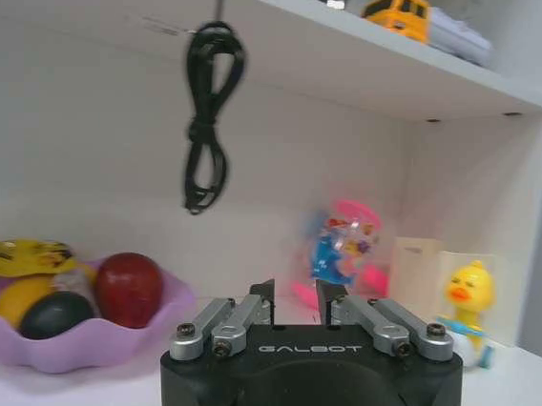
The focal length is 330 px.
deeper object, pixel (x=4, y=323) vs pixel (x=447, y=189) = Pixel (x=447, y=189)
pixel (x=305, y=27) depth (from camera) = 31 centimeters
pixel (x=47, y=119) z-depth = 42 centimeters
3D dist pixel (x=4, y=323) to pixel (x=27, y=335) = 3 centimeters
